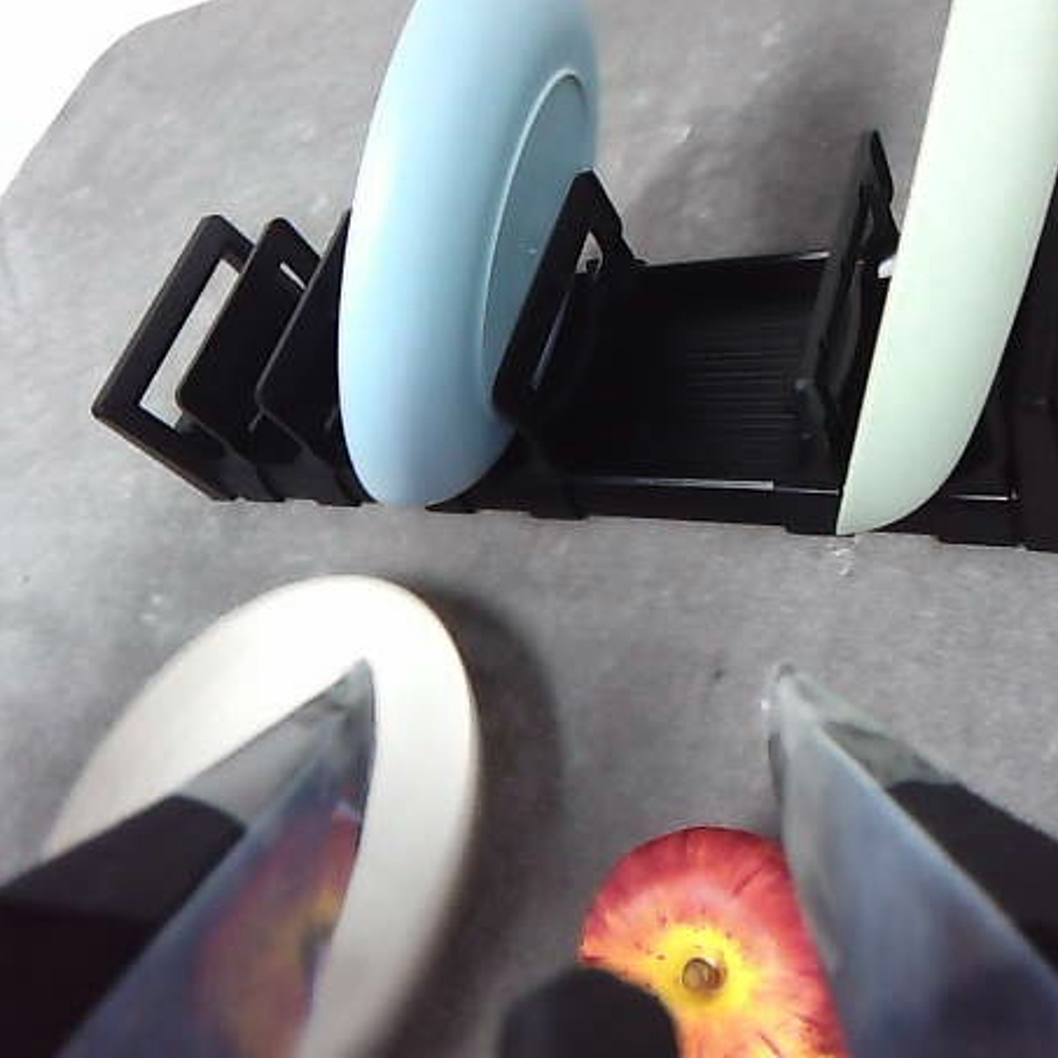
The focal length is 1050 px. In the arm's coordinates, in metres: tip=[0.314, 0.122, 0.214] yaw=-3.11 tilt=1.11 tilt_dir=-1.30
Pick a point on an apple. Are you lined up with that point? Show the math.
Apple: at (692, 919)
Where the gripper would land if lowered vertically: (891, 1036)
Gap right in the image ~ -0.032 m
Gap up in the image ~ 0.016 m
Image right, in the arm's axes = (cos(yaw), sin(yaw)) = (cos(-3.11), sin(-3.11)) = (-1.000, -0.032)
Image up, in the arm's axes = (-sin(yaw), cos(yaw)) = (0.032, -1.000)
Move = gap right * image right + gap up * image up = -0.032 * (-1.000, -0.032) + 0.016 * (0.032, -1.000) = (0.033, -0.015) m
New position = tip + move = (0.314, 0.122) + (0.033, -0.015) = (0.347, 0.107) m
Distance to move = sqrt(0.033**2 + (-0.015)**2) = 0.036 m
Lined up (within 0.02 m)? 0.036 >= 0.02, so no
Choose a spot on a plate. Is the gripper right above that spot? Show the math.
Plate: at (479, 141)
Where the gripper would land if lowered vertically: (891, 1036)
Gap right in the image ~ -0.042 m
Gap up in the image ~ 0.191 m
Image right, in the arm's axes = (cos(yaw), sin(yaw)) = (cos(-3.11), sin(-3.11)) = (-1.000, -0.032)
Image up, in the arm's axes = (-sin(yaw), cos(yaw)) = (0.032, -1.000)
Move = gap right * image right + gap up * image up = -0.042 * (-1.000, -0.032) + 0.191 * (0.032, -1.000) = (0.048, -0.190) m
New position = tip + move = (0.314, 0.122) + (0.048, -0.190) = (0.362, -0.068) m
Distance to move = sqrt(0.048**2 + (-0.190)**2) = 0.196 m
Lined up (within 0.02 m)? 0.196 >= 0.02, so no
